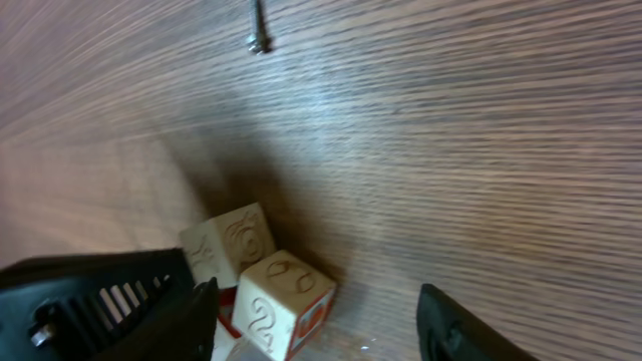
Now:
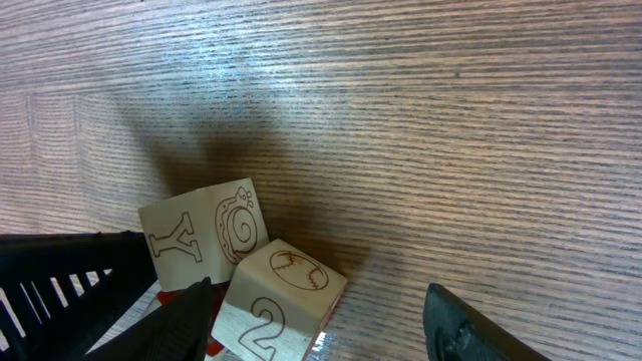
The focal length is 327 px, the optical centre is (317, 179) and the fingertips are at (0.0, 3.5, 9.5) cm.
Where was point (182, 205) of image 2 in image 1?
[203, 229]
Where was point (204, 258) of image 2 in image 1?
[220, 269]
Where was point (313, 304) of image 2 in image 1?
[295, 304]
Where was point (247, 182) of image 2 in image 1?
[254, 205]
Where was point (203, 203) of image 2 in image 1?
[215, 228]
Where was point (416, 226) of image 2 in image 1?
[381, 239]
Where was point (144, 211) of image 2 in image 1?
[183, 233]
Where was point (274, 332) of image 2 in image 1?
[269, 323]
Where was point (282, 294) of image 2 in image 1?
[271, 296]
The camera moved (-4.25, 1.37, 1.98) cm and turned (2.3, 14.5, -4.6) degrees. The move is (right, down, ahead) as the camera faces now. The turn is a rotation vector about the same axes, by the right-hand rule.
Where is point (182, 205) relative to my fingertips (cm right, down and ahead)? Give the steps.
In image 1: (203, 229)
Lens distortion: small
Without the rotation = (203, 229) rotated by (-2.3, -14.5, 4.6) degrees = (93, 236)
Disparity in x = 93 - 182 = -89 px
Pixels from centre = 93 - 317 = -224 px
Depth = (focal length * move right - pixels from centre * move ahead) / disparity = (327 * (-4.25) - (-224) * 1.98) / (-89) = (-1389.75 - (-443.52)) / (-89) = -946.23 / (-89) = 10.6 cm
Right of the camera = (x - centre x) * depth / focal length = (182 - 317) * 10.6 / 327 = -4.4 cm
Down from the camera = (y - centre y) * depth / focal length = (205 - 179) * 10.6 / 327 = 0.8 cm
From the fingertips = (right, down, depth) - fingertips = (-4.4, 0.8, 10.6) - (0.0, 3.5, 9.5) = (-4.4, -2.7, 1.1) cm
Is that point where the fingertips would close? no
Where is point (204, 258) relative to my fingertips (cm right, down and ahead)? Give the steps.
In image 1: (220, 269)
Lens distortion: small
Without the rotation = (220, 269) rotated by (-2.3, -14.5, 4.6) degrees = (110, 283)
Disparity in x = 110 - 204 = -94 px
Pixels from centre = 110 - 317 = -207 px
Depth = (focal length * move right - pixels from centre * move ahead) / disparity = (327 * (-4.25) - (-207) * 1.98) / (-94) = (-1389.75 - (-409.86)) / (-94) = -979.89 / (-94) = 10.4 cm
Right of the camera = (x - centre x) * depth / focal length = (204 - 317) * 10.4 / 327 = -3.6 cm
Down from the camera = (y - centre y) * depth / focal length = (258 - 179) * 10.4 / 327 = 2.5 cm
From the fingertips = (right, down, depth) - fingertips = (-3.6, 2.5, 10.4) - (0.0, 3.5, 9.5) = (-3.6, -1.0, 0.9) cm
Is that point where the fingertips would close? maybe
